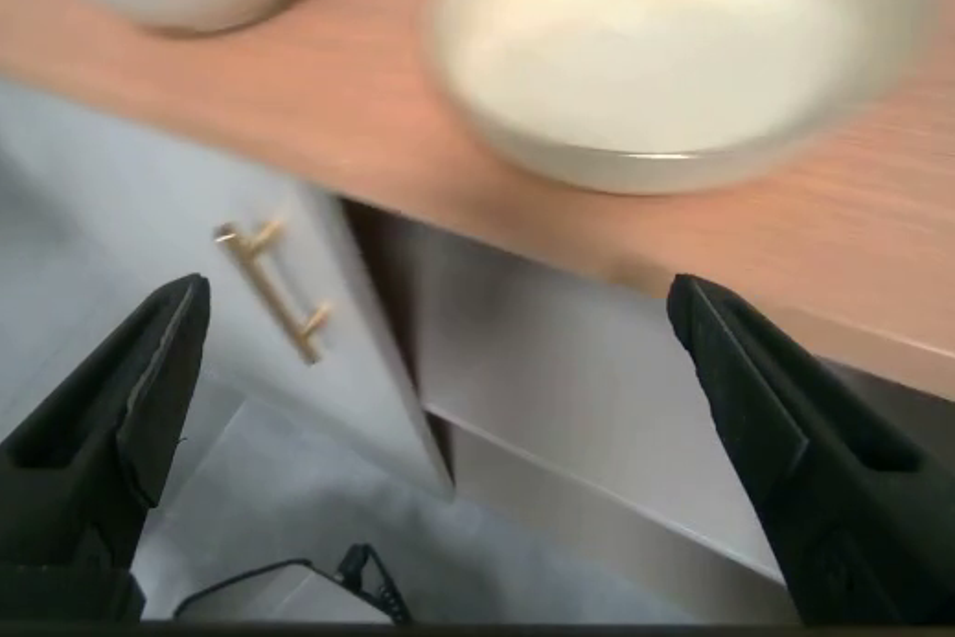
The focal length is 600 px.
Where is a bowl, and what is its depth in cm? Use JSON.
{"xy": [558, 81], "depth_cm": 22.2}
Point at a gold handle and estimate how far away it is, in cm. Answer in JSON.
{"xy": [243, 247], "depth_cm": 33.3}
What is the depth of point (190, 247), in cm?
48.8
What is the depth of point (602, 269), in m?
0.200
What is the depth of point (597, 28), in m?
0.237
